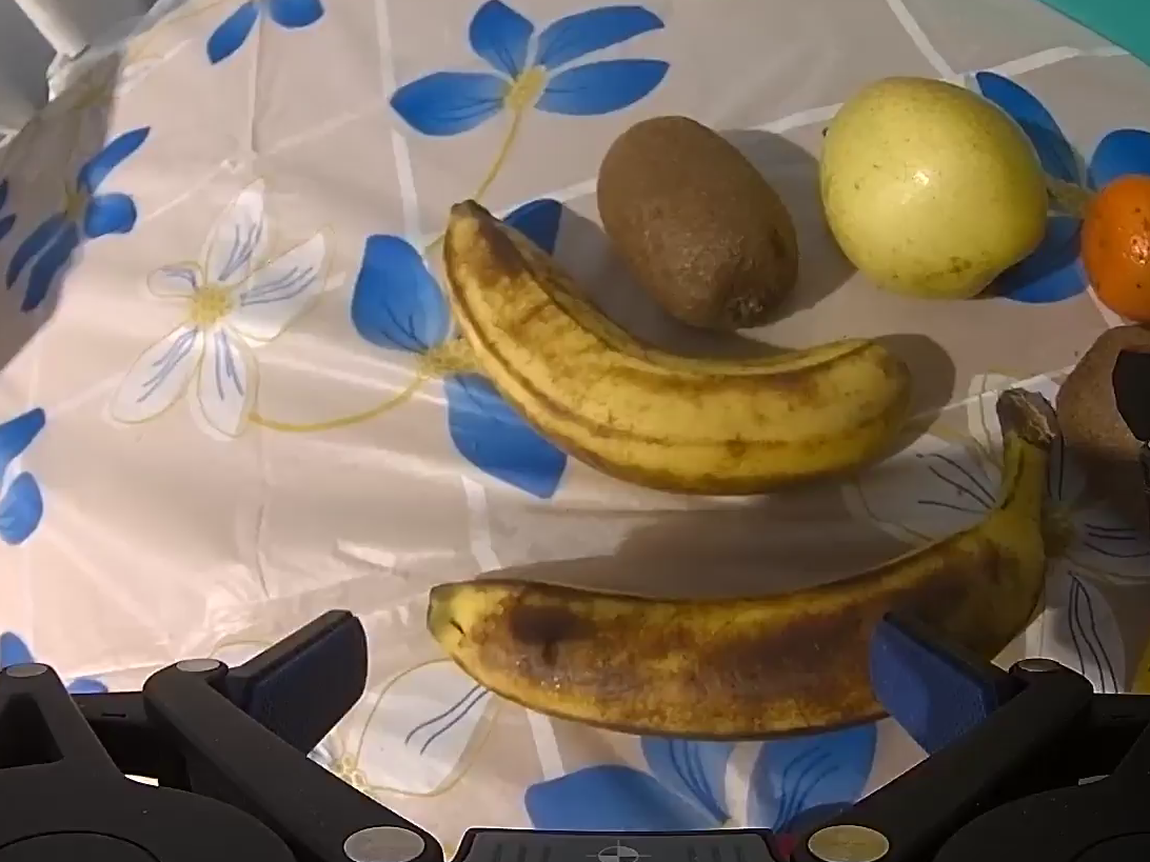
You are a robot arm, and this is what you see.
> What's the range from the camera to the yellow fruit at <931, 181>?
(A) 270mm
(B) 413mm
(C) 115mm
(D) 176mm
(D) 176mm
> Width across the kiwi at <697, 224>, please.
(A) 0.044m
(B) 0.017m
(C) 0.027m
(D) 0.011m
(A) 0.044m
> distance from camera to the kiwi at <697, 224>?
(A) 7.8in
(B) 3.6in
(A) 7.8in
